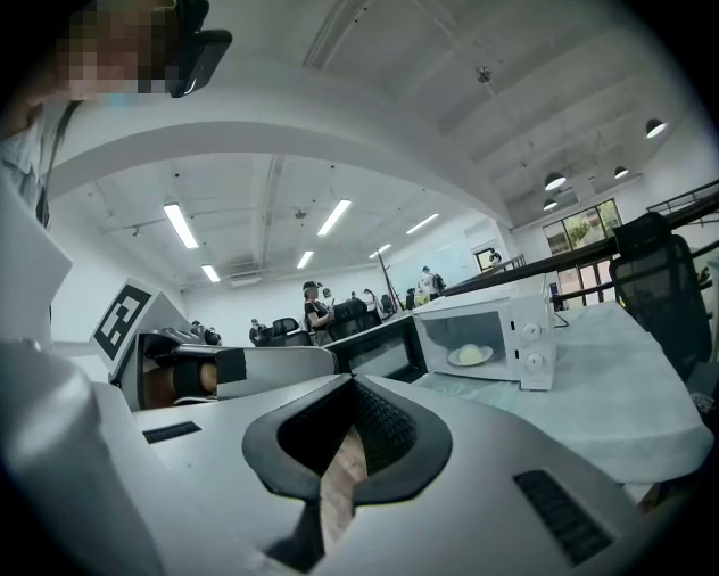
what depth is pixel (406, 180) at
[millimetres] 1575 millimetres
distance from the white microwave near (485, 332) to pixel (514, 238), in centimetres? 607.9 centimetres
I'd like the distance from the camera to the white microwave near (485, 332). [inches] 24.8 inches
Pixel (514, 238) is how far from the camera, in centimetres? 432.6 centimetres
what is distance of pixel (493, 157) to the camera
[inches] 107.2 inches
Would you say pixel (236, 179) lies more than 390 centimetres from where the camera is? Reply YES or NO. NO
